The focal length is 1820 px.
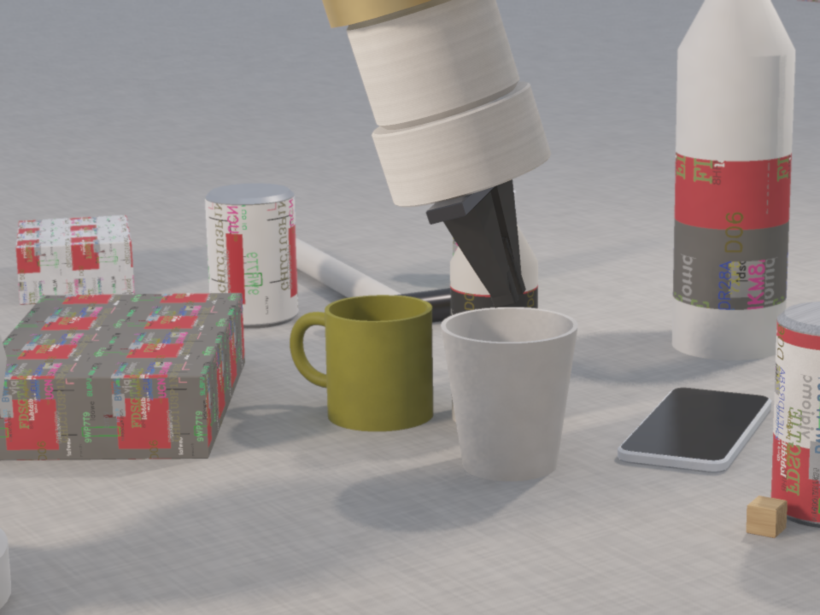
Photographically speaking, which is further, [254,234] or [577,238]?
[577,238]

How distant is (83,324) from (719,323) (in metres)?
0.479

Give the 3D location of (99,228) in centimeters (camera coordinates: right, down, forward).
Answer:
(-28.3, -7.2, 166.3)

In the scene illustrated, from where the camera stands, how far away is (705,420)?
48.59 inches

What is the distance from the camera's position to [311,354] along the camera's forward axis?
143.5cm

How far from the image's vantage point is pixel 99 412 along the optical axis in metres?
1.195

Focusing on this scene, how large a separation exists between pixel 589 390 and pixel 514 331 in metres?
0.156

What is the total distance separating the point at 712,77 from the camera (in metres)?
1.352

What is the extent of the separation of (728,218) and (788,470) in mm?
348

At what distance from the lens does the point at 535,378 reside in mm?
1126

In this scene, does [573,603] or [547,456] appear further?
[547,456]

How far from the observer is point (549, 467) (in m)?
1.160

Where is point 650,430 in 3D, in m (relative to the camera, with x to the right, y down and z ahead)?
(0.160, 0.082, 1.215)

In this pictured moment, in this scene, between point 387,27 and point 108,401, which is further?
point 108,401

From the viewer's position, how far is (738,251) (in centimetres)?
137.8

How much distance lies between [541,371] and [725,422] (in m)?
0.173

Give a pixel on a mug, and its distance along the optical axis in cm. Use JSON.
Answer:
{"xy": [372, 361], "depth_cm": 123.7}

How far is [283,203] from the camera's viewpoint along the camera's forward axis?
1498 mm
